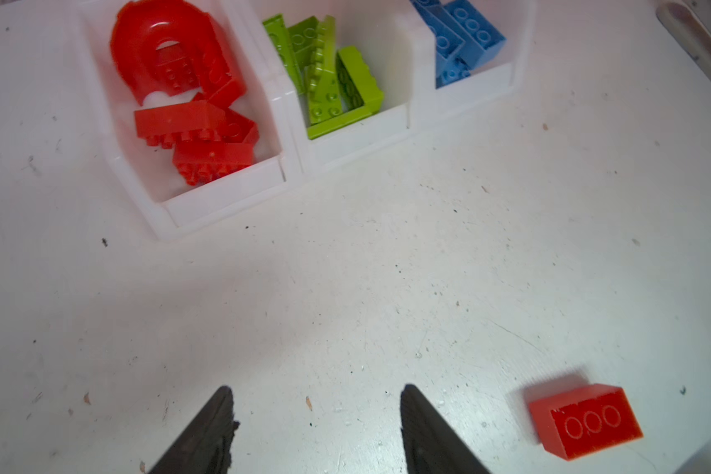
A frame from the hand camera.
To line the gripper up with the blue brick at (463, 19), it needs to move 6 inches right.
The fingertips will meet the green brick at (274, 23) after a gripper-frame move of 1 inch left, 6 inches up and 10 inches forward.
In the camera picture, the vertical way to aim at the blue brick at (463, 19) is up.
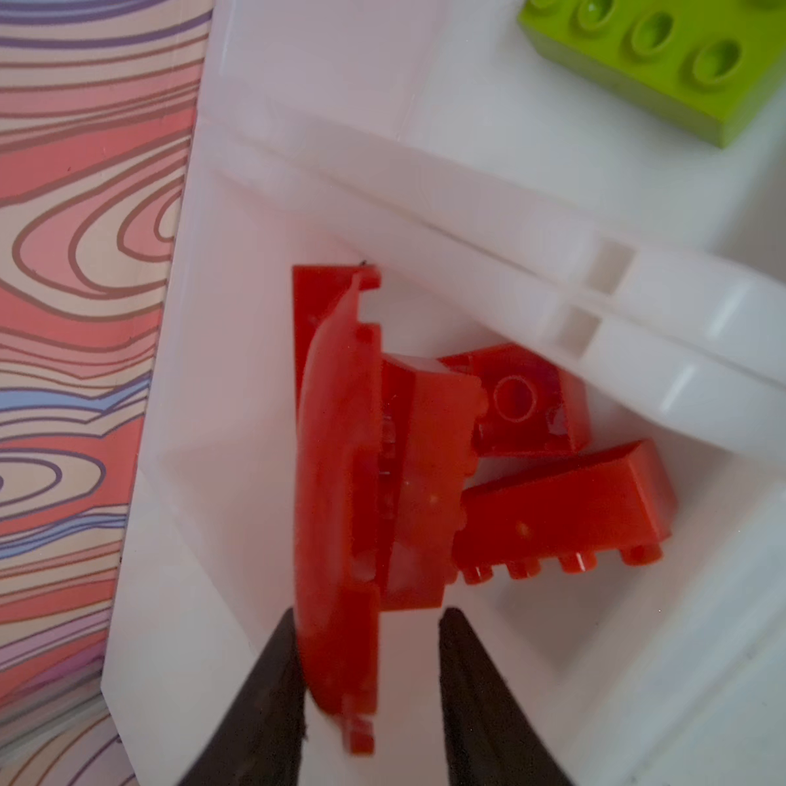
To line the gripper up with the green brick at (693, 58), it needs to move 3 inches right.
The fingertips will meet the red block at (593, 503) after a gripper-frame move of 2 inches right, 1 inch up and 1 inch forward.
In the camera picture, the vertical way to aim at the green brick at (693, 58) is up.
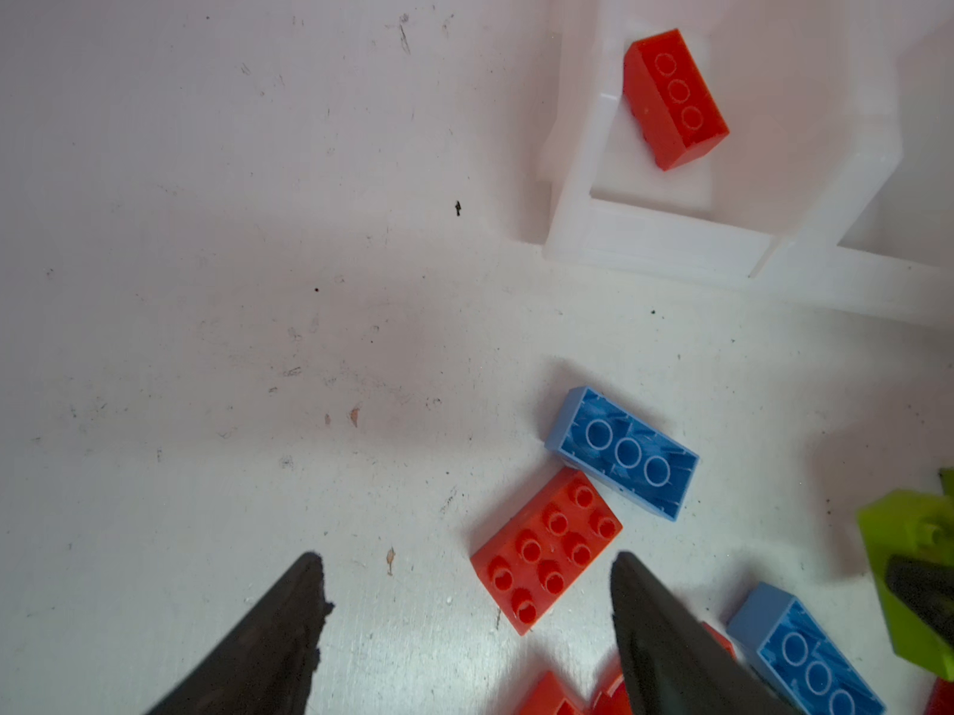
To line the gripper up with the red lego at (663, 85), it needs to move 4 inches right.
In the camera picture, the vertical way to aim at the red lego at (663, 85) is up.
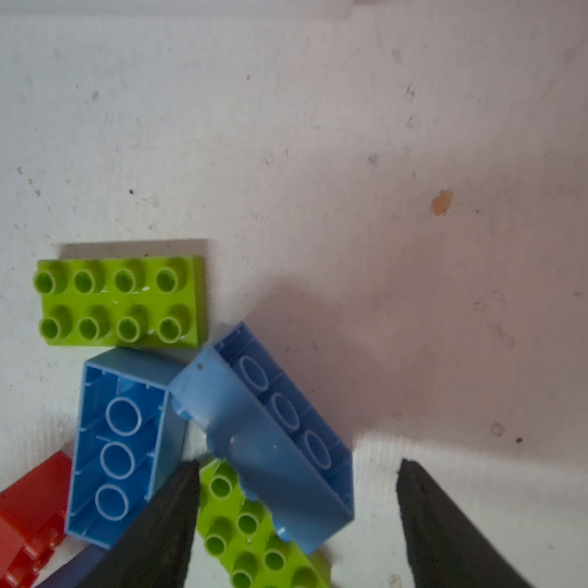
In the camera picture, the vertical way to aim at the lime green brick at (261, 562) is down.
